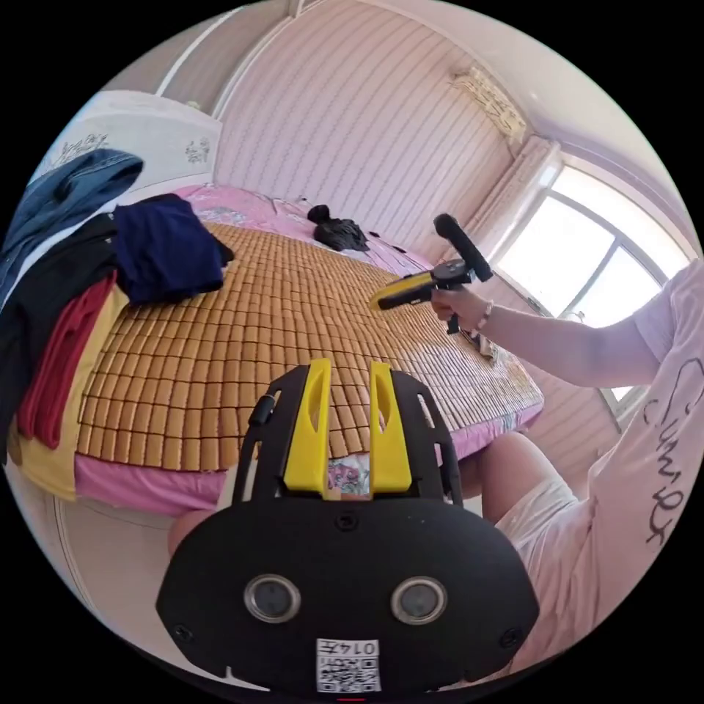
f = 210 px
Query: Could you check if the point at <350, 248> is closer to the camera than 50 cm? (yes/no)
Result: no
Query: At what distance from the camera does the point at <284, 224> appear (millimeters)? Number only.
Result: 799
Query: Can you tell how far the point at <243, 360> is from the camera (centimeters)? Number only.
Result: 27.1
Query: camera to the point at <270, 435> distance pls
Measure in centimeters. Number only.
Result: 7.3
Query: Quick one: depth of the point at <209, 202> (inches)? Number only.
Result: 27.3
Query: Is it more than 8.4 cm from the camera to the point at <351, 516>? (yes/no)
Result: no
